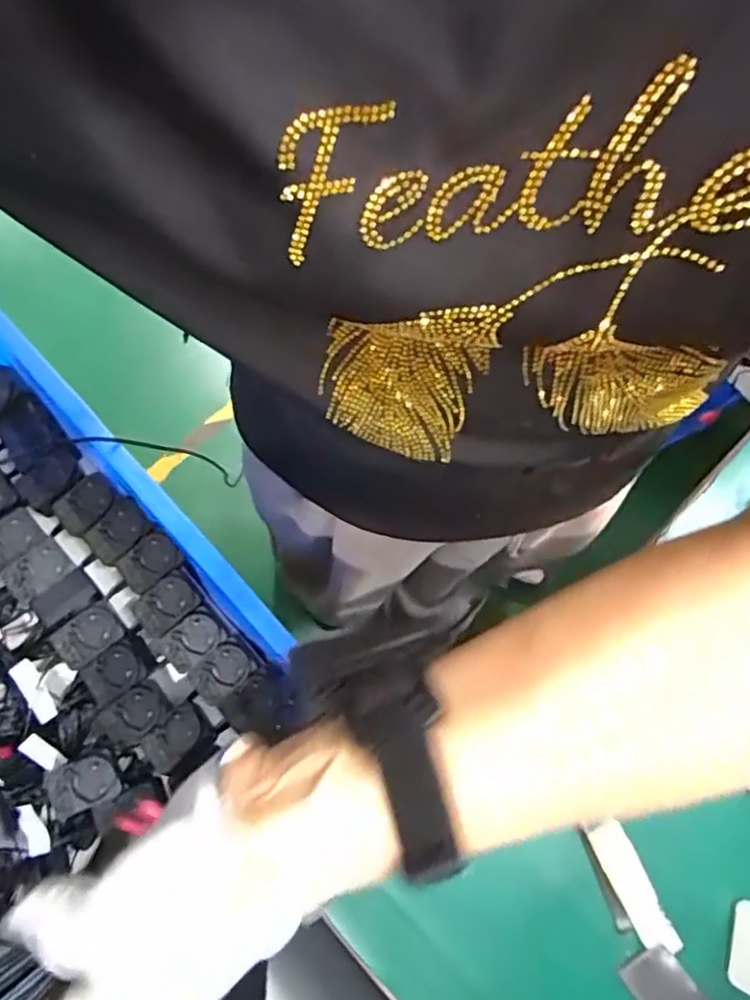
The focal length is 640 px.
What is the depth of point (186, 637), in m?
0.59
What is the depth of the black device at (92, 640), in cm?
58.8
